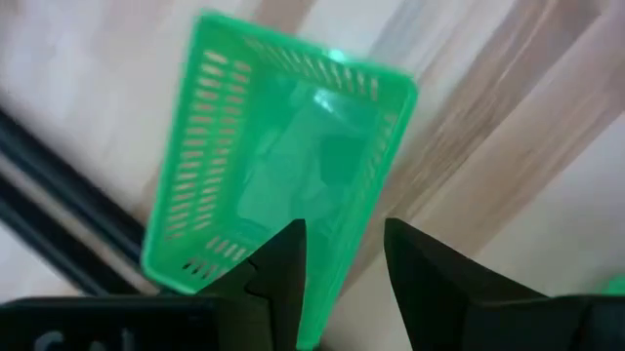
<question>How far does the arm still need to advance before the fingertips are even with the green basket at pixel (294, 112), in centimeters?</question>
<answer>11.8 centimeters</answer>
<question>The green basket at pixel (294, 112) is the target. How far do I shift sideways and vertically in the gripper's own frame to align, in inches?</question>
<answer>left: 1.0 inches / up: 1.0 inches</answer>
